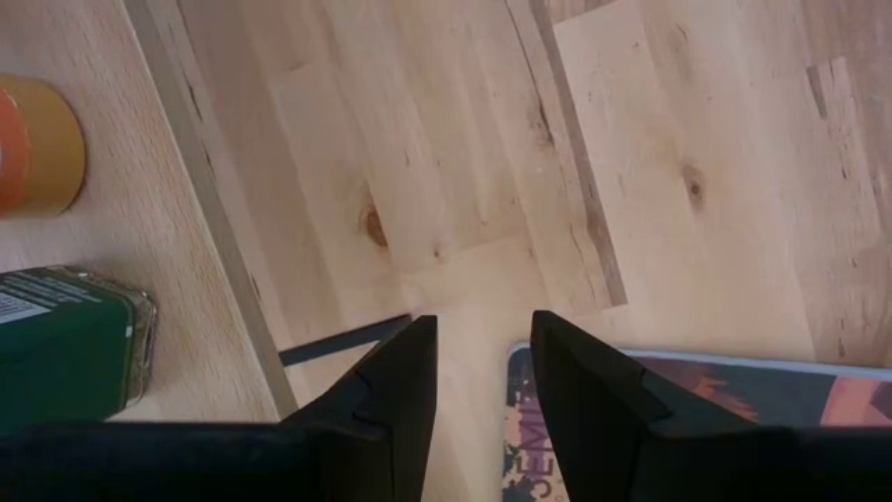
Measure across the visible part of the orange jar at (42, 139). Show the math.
True span ≈ 4.2 cm
Endpoints: (42, 82), (42, 215)
Span in pixels = 215 - 82 = 133 px
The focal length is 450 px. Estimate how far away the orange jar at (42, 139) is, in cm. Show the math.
Depth = focal length * true span / span in pixels = 450 * 4.2 / 133 = 14.2 cm
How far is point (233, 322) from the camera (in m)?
0.149
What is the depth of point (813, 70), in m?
0.233
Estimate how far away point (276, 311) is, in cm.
31.1
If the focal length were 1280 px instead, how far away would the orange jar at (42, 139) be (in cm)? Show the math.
Depth = focal length * true span / span in pixels = 1280 * 4.2 / 133 = 40.4 cm
